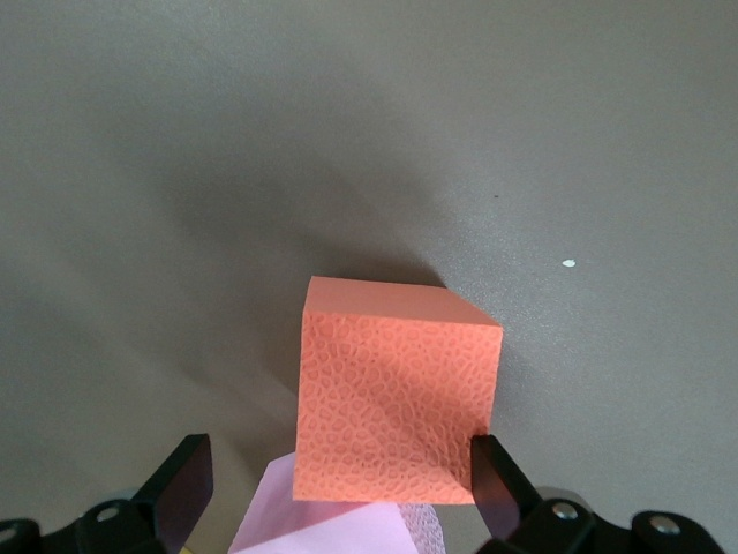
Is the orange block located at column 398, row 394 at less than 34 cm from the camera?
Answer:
yes
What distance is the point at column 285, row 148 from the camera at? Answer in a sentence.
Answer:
I'd say 18.4 cm.
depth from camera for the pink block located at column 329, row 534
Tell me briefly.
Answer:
Roughly 14.2 cm from the viewpoint.
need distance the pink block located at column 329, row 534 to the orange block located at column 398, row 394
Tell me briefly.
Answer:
Looks like 5.2 cm.
